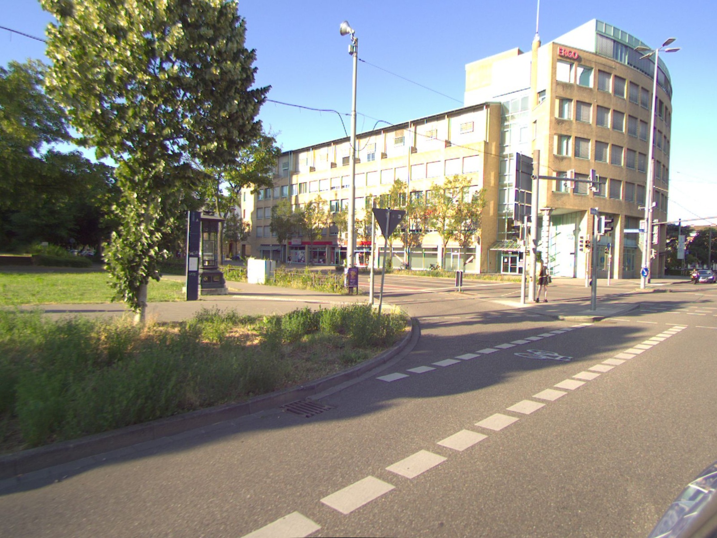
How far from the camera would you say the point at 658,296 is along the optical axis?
2181 cm

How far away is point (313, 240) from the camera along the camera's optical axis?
75.2m

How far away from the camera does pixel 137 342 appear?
7.34m

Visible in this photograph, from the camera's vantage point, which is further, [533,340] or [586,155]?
[586,155]

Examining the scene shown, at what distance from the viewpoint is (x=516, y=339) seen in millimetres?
9394

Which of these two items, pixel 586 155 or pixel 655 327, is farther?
pixel 586 155

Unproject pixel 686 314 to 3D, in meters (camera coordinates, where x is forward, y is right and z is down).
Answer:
(14.54, 10.49, 1.38)

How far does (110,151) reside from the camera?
25.1 ft

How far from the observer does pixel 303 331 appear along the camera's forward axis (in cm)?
852

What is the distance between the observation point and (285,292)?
19450 millimetres

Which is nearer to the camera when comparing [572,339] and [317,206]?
[572,339]

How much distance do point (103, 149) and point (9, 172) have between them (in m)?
26.4

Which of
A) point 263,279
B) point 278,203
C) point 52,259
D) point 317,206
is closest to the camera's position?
point 263,279

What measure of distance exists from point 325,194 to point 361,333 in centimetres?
6684

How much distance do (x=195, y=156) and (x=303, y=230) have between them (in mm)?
62755

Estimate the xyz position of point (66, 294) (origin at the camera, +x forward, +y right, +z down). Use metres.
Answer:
(14.11, -9.43, 0.79)

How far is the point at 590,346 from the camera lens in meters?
8.62

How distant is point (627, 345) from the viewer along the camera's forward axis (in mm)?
8701

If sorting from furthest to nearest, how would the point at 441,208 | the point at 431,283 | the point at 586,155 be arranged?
the point at 441,208
the point at 586,155
the point at 431,283

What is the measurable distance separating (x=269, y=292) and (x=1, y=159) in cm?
2134

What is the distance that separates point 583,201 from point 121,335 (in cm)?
4733

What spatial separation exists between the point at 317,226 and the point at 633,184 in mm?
41017

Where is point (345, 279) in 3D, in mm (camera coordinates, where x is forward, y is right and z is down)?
(21507, -627, 519)
